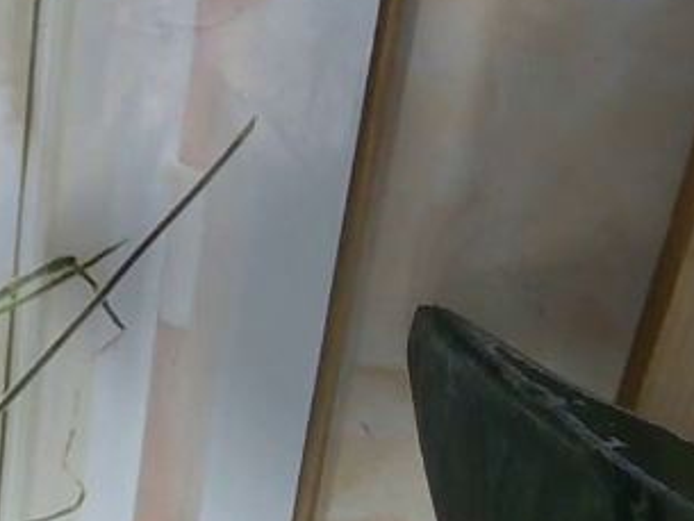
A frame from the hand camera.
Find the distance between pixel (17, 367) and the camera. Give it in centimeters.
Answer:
17.2 centimeters, roughly.
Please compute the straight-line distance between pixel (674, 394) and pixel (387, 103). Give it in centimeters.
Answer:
That's roughly 5.7 centimeters.
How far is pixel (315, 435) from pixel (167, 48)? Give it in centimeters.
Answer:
Just about 6.7 centimeters.
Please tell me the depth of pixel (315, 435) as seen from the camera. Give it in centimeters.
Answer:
16.4 centimeters or so.
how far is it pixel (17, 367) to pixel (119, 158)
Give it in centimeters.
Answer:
4.5 centimeters or so.
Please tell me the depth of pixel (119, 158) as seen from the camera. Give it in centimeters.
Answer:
That's 15.6 centimeters.
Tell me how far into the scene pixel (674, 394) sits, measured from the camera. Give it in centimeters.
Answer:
14.9 centimeters, roughly.
